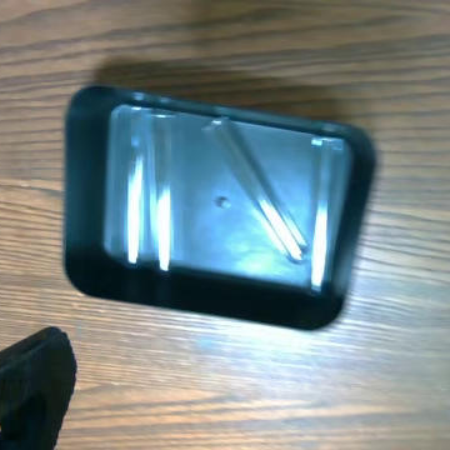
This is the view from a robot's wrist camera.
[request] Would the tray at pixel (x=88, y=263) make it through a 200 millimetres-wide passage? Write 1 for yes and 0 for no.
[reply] 1
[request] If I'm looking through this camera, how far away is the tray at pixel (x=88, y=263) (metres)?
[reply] I'd estimate 0.281 metres.
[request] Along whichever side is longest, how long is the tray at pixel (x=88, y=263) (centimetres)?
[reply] Roughly 19.2 centimetres at its longest.
